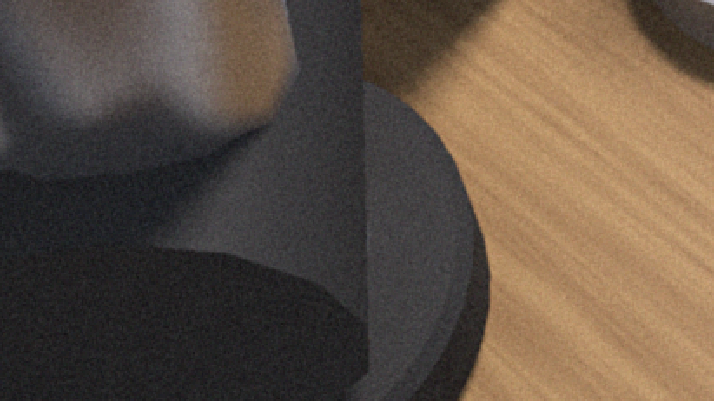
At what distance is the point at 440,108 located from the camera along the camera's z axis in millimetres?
490

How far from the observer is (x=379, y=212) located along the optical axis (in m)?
0.434

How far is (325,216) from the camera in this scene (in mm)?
345

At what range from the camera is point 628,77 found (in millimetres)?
478
